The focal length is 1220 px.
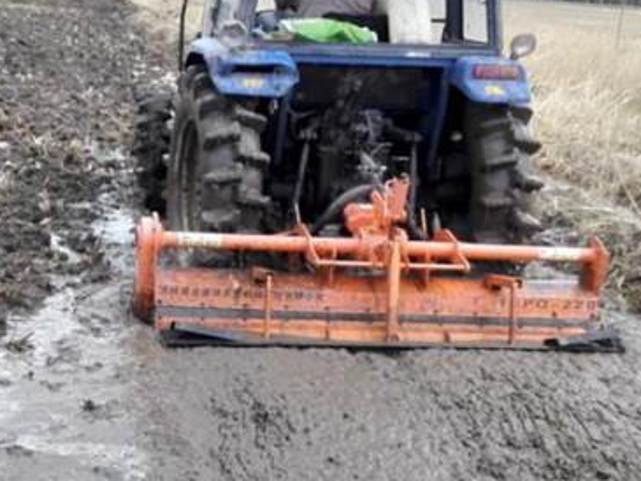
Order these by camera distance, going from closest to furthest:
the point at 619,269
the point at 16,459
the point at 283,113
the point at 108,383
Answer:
the point at 16,459, the point at 108,383, the point at 283,113, the point at 619,269

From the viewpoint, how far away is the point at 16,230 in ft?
24.0

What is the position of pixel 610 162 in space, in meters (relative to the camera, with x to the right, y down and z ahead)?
(2.51, -0.68, 10.64)

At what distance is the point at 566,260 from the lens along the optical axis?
5.74 m

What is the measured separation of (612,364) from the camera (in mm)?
5726

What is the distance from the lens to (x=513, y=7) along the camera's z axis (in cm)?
4536

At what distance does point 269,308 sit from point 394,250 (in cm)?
61

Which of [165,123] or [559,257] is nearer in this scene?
[559,257]

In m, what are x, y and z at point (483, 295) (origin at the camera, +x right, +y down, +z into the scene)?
(0.76, 0.26, 5.70)

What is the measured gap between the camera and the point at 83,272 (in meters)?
6.68

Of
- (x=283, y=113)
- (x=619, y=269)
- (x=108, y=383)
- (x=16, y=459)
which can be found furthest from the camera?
(x=619, y=269)

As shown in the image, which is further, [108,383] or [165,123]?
[165,123]

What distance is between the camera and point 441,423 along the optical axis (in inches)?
190

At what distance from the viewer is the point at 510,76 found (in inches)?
232

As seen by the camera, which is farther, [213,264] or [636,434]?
[213,264]

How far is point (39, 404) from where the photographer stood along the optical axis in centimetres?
485

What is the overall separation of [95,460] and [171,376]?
2.83ft

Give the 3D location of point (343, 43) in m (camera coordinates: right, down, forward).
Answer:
(0.11, -0.96, 5.90)

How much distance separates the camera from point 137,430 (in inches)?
183

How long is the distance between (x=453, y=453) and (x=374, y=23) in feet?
8.91

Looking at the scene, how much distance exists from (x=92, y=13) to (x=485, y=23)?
75.5 feet

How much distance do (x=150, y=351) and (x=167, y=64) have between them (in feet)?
43.1

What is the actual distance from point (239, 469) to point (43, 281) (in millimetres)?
2485
